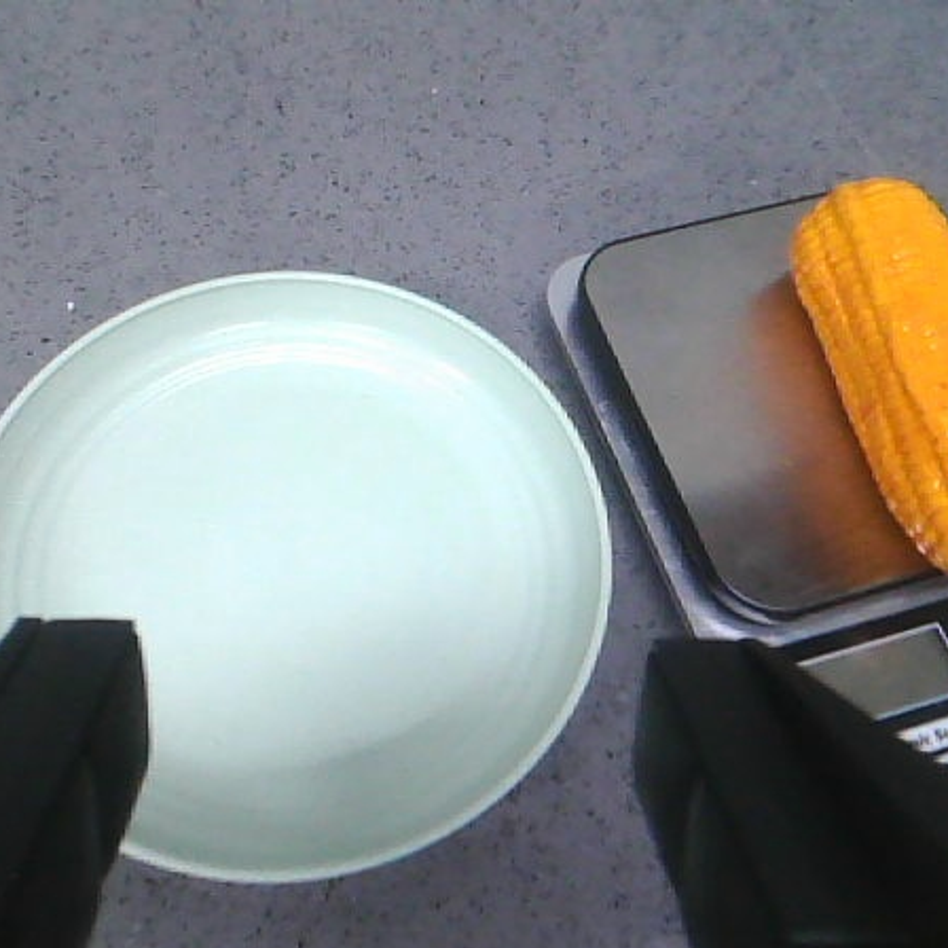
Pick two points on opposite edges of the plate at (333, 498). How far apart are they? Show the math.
True size: about 19.6 cm
Opposite edges: (77, 341), (500, 797)
Size in pixels = sqrt((500 - 77)^2 + (797 - 341)^2) = 622 px
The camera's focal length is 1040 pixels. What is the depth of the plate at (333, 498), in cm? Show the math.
Distance from the camera = focal length * true size / size in pixels = 1040 * 19.6 / 622 = 32.8 cm
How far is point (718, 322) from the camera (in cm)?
35.1
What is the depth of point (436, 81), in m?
0.44
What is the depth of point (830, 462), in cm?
32.7
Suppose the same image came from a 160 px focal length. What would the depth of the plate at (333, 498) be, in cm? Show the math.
Distance from the camera = focal length * true size / size in pixels = 160 * 19.6 / 622 = 5.0 cm
